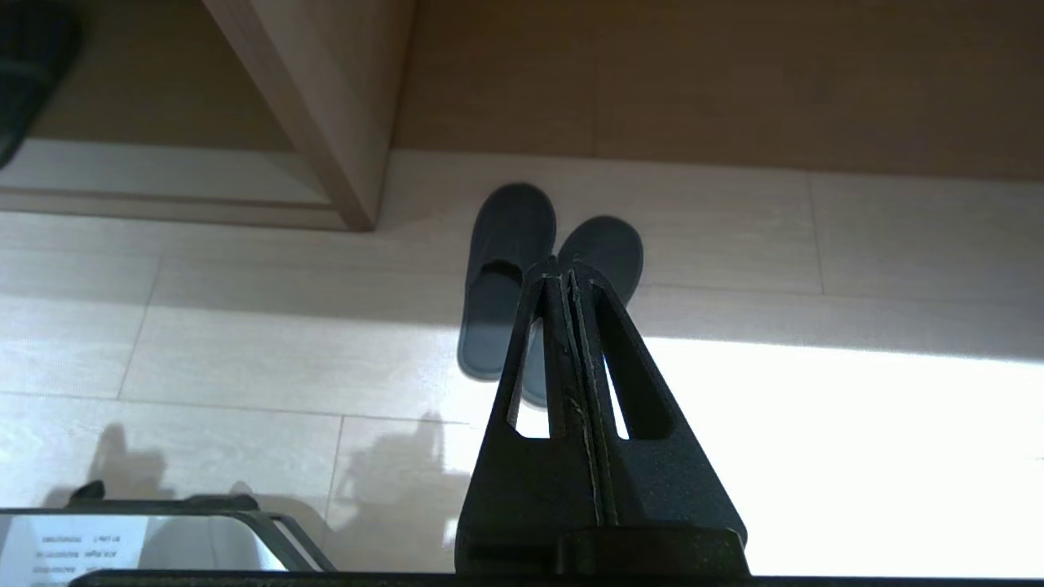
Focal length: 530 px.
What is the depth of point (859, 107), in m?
0.789
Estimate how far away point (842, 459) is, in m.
0.633
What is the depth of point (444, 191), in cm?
74.6
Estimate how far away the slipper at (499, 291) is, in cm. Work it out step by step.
Physical size: about 26.7 cm
Endpoints: (478, 378), (526, 184)
Size in the image = sqrt((526 - 478)^2 + (378 - 184)^2) = 200 px
Distance from the camera = focal length * physical size / size in the image = 530 * 26.7 / 200 = 70.8 cm
